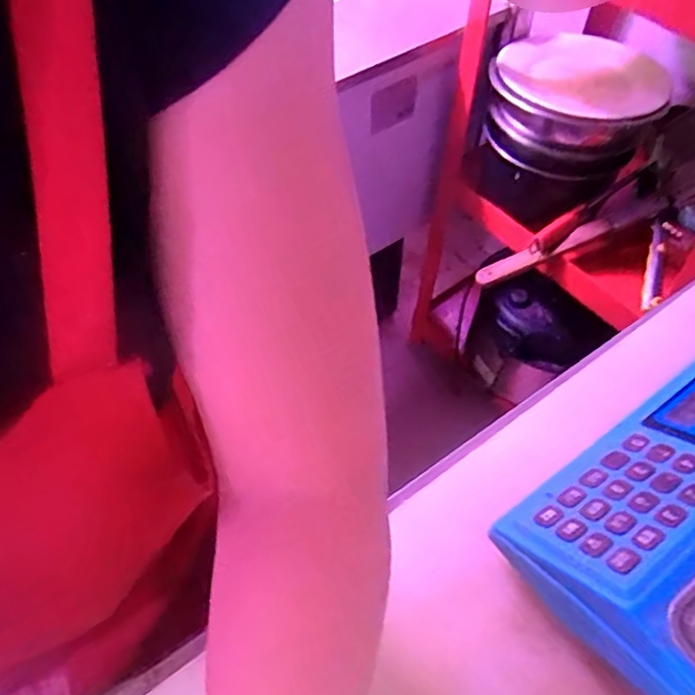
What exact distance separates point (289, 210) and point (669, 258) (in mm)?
840

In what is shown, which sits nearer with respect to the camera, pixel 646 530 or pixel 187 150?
pixel 187 150

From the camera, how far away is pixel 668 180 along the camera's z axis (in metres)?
0.90

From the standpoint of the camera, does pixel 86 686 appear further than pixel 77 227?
Yes

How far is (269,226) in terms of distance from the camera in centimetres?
20.3

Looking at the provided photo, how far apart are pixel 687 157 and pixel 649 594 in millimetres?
736

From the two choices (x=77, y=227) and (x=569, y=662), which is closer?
(x=77, y=227)

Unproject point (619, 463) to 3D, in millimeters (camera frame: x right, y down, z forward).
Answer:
(193, 83, 445)

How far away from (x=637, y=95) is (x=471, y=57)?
0.24m

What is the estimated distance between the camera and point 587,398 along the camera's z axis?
0.86 m

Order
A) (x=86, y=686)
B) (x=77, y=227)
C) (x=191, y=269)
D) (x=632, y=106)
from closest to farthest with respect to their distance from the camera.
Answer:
(x=77, y=227) → (x=191, y=269) → (x=86, y=686) → (x=632, y=106)

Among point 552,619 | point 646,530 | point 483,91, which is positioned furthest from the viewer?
point 483,91

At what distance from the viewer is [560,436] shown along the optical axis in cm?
89.5

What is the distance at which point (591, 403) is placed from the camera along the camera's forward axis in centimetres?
85.5

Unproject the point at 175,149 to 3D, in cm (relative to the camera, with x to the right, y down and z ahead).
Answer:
(-5.3, -6.1, 19.2)

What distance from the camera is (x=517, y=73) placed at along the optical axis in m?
0.92

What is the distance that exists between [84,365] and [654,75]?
0.97 metres

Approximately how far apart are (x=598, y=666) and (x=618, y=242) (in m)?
0.69

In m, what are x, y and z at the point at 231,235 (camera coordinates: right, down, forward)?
(-0.037, -0.036, 0.202)

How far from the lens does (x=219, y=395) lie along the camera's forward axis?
0.756 feet

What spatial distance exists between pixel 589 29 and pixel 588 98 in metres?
0.14

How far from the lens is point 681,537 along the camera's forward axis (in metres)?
0.37

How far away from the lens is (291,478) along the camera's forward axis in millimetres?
234
